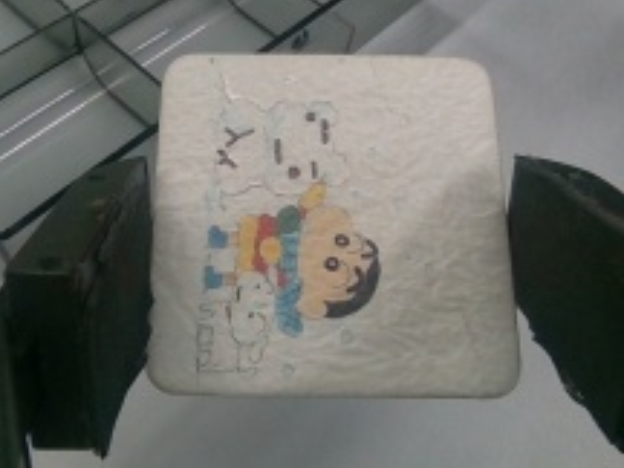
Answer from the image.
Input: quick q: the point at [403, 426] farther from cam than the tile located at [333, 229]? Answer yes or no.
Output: yes
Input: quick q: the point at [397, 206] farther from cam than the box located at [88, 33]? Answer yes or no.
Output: no
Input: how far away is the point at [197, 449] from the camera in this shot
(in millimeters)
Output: 150 millimeters
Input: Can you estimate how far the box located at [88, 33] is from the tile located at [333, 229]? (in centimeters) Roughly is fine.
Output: 12 centimeters
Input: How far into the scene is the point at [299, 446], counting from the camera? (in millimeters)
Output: 154 millimeters
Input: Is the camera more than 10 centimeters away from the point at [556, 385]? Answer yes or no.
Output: yes
